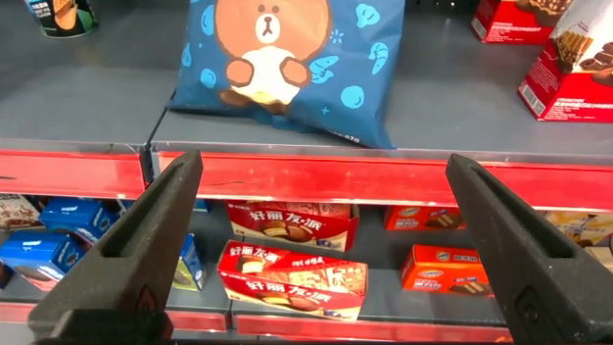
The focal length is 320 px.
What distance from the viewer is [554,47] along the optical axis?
0.848 feet

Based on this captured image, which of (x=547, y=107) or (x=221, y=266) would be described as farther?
(x=221, y=266)

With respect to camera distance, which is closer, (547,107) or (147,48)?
(547,107)

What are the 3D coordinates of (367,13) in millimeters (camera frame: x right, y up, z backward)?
(40, 105, -210)

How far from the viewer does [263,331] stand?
0.57 m

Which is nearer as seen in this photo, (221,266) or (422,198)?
(422,198)

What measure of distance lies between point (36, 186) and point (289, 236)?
1.362ft

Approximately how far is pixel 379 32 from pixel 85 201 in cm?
56.5

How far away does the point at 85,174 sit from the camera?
10.33 inches

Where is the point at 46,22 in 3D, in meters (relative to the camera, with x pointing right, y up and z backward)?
(-0.300, 0.174, -0.365)

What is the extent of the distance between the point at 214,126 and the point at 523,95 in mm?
282

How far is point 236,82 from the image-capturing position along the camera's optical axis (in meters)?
0.22

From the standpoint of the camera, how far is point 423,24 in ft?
1.34

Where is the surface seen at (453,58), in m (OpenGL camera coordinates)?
(0.162, 0.125, -0.350)

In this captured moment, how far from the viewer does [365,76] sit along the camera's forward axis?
21.6cm

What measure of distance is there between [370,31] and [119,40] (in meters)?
0.32

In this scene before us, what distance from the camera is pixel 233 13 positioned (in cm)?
20.8

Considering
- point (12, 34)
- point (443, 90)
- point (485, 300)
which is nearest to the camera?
point (443, 90)

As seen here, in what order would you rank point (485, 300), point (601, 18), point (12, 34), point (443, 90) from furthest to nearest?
1. point (485, 300)
2. point (12, 34)
3. point (443, 90)
4. point (601, 18)

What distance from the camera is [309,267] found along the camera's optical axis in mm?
491

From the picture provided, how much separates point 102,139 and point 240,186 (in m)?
0.12

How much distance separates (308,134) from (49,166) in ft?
0.70

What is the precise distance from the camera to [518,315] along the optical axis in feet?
0.27
